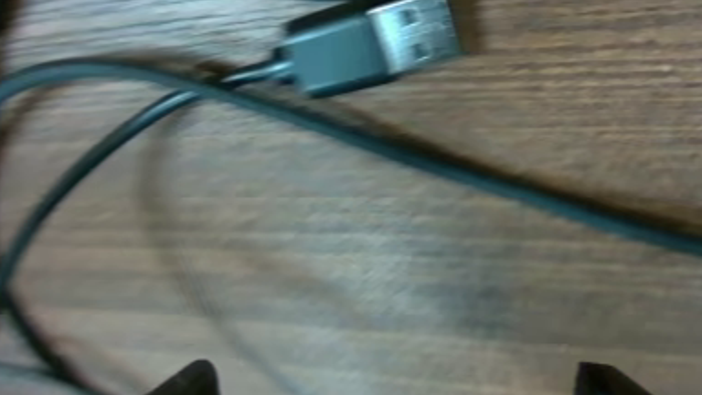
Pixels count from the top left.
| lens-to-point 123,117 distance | 13.4 cm |
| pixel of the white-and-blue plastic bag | white-and-blue plastic bag not visible |
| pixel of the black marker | black marker not visible |
